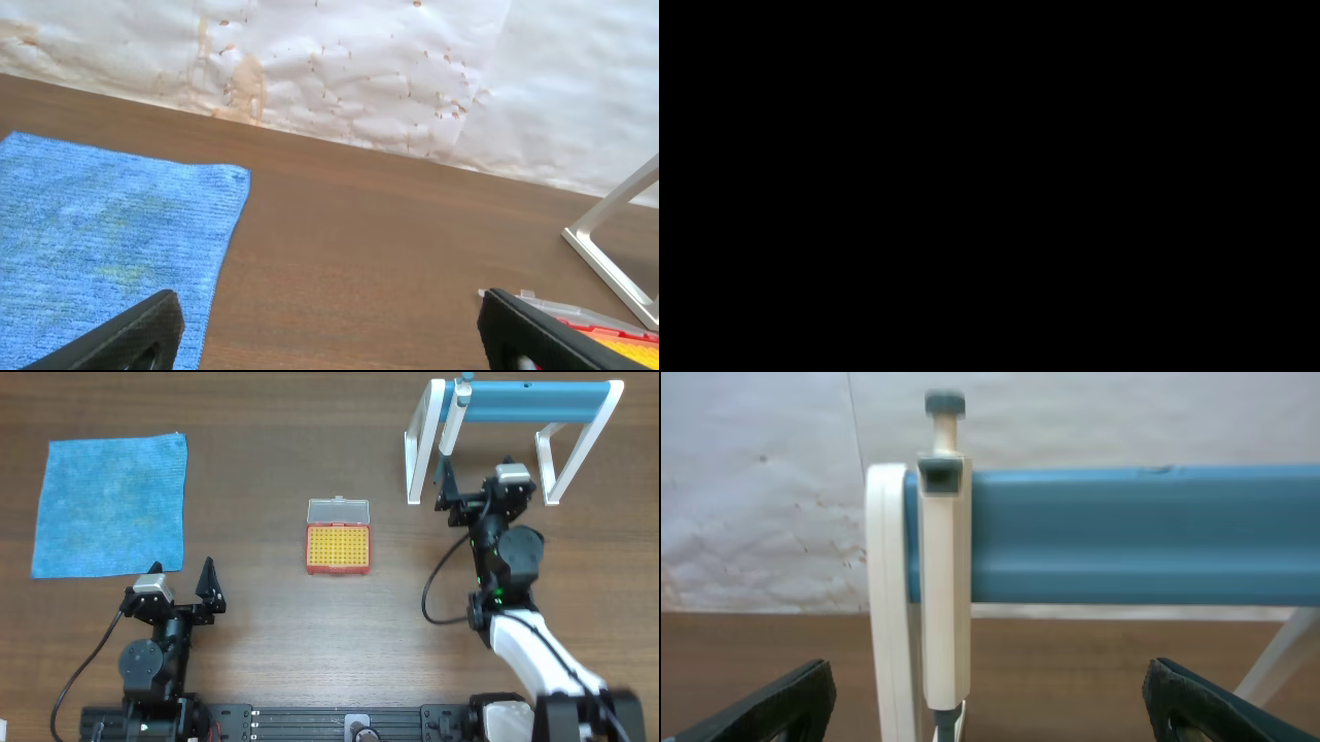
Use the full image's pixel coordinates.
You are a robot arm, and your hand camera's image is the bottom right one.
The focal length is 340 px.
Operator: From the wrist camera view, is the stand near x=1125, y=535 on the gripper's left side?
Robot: No.
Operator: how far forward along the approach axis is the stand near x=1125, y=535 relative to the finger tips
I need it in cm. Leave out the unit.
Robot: 8.4
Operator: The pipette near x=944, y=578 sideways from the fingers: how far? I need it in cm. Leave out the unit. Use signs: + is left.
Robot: 2.1
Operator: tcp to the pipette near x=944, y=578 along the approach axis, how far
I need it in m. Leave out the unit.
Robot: 0.057
